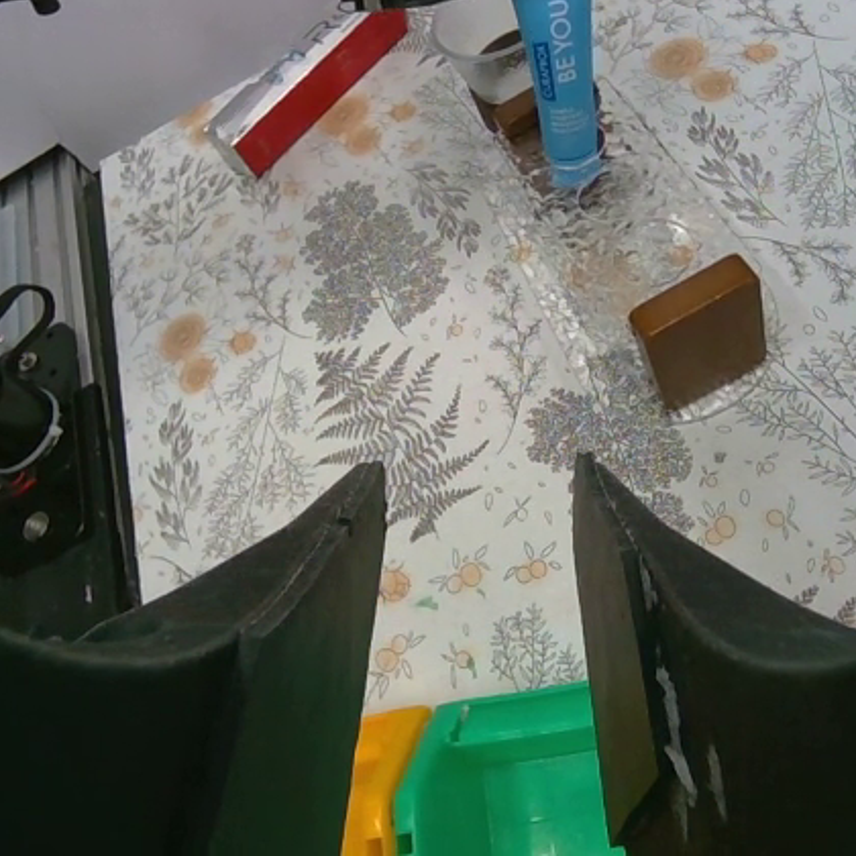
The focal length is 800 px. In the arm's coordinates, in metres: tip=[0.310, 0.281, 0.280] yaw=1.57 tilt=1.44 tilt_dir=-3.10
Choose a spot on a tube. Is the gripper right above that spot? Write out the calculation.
Tube: pixel (555, 9)
Where the gripper would land: (661, 715)
Error right in the picture ≈ 0.004 m
Error up in the picture ≈ 0.281 m
Picture right, in the arm's axes = (cos(yaw), sin(yaw)) = (cos(1.57), sin(1.57)) = (0.001, 1.000)
Picture up, in the arm's axes = (-sin(yaw), cos(yaw)) = (-1.000, 0.001)
Move = error right × picture right + error up × picture up = 0.004 × (0.001, 1.000) + 0.281 × (-1.000, 0.001) = (-0.281, 0.004) m
New position = tip + move = (0.310, 0.281) + (-0.281, 0.004) = (0.029, 0.285) m
Length of the move = √((-0.281)² + 0.004²) = 0.281 m
Lined up (within 0.02 m)? 0.281 ≥ 0.02, so no
